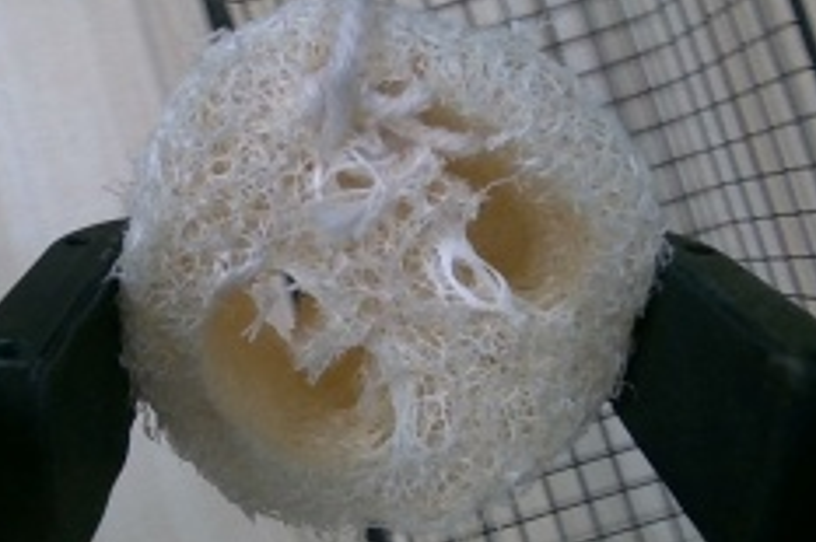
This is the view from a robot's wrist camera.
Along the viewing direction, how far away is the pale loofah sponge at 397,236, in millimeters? 71 millimeters or so.
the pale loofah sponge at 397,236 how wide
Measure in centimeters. Looks like 5.0 centimeters.
